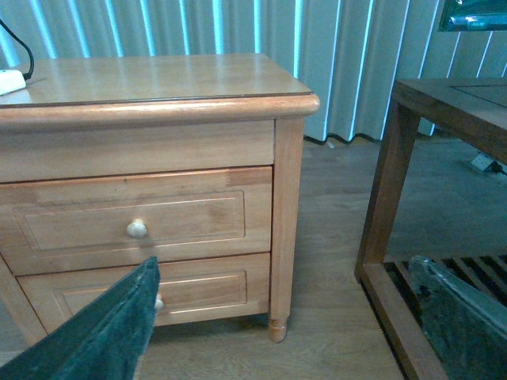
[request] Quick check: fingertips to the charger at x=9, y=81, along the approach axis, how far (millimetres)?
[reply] About 322 millimetres.
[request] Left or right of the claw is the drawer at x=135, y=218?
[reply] Easy: left.
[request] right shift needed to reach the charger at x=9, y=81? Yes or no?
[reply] No
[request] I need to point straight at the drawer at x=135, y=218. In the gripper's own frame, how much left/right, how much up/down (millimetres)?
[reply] Go 168 millimetres to the left and 170 millimetres down.
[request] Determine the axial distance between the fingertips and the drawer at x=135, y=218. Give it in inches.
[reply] 10.8 inches ahead.
